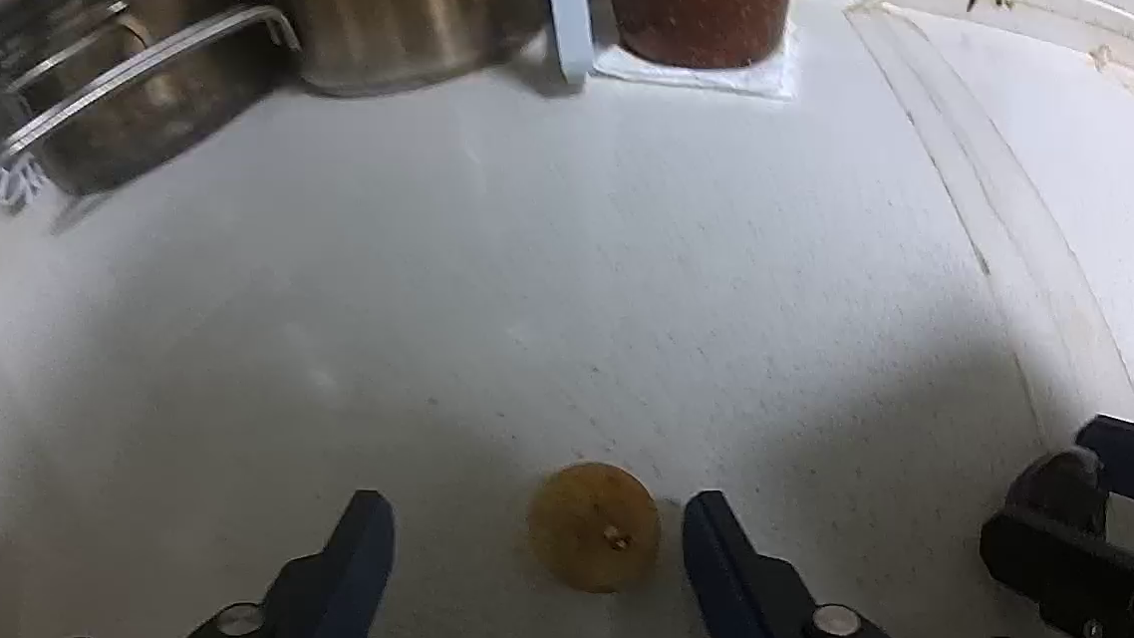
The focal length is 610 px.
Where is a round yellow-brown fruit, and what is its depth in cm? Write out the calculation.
Location: (592, 539)
Opposite edges: (527, 527), (660, 527)
Size in the image = 660 - 527 = 133 px
Actual size ≈ 2.5 cm
Depth = focal length × actual size / size in the image = 610 × 2.5 / 133 = 11.5 cm
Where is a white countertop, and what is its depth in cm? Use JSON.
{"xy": [545, 287], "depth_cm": 18.1}
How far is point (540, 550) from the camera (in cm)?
11.3
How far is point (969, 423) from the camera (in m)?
0.13
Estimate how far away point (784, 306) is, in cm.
16.4
